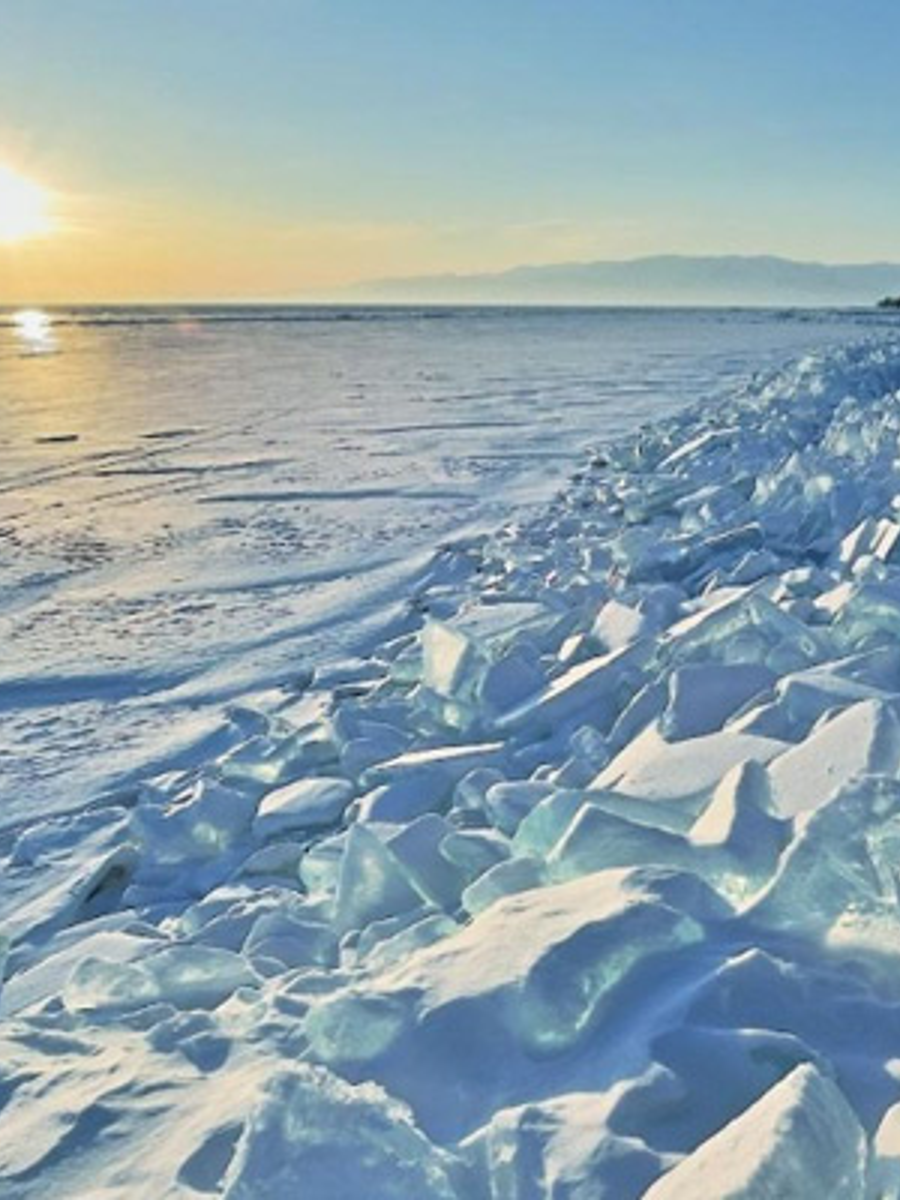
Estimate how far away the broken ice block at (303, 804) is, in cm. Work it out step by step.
Edge pixels: (255, 815), (355, 794)
True span ≈ 26.1 cm
Span in the image = √((355 - 255)² + (815 - 794)²) = 102 px
Focal length ≈ 1190 px
Distance = focal length · true span / span in the image = 1190 · 26.1 / 102 = 304.5 cm
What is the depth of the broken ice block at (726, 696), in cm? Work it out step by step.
Edge pixels: (665, 706), (774, 684)
True span ≈ 28.1 cm
Span in the image = √((774 - 665)² + (706 - 684)²) = 111 px
Distance = focal length · true span / span in the image = 1190 · 28.1 / 111 = 301.3 cm
